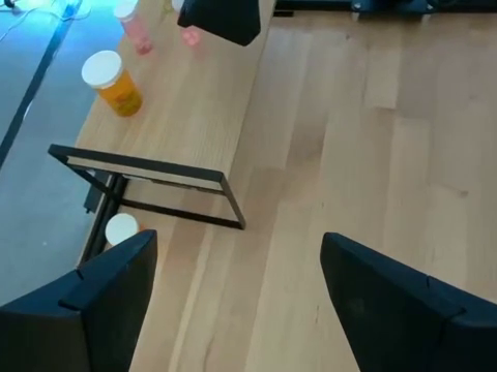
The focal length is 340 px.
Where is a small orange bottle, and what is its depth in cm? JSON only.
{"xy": [107, 76], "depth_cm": 35.5}
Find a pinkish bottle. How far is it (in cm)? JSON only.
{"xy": [127, 16], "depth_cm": 38.8}
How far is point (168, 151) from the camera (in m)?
0.376
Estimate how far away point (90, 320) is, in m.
0.061
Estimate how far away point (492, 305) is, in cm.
6.0
